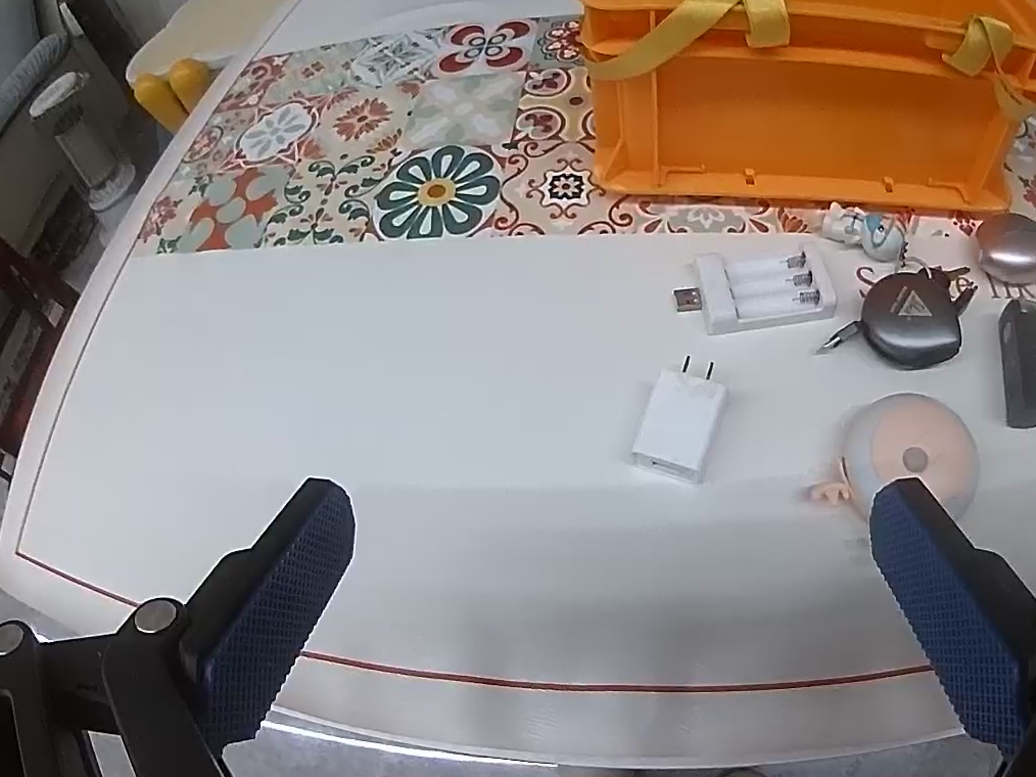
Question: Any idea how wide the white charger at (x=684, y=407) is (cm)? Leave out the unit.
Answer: 3.4

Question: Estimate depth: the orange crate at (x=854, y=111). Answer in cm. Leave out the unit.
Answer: 34.2

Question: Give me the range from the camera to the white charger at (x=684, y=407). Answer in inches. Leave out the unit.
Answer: 11.7

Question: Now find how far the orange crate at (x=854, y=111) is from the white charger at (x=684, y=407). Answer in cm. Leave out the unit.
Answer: 20.3

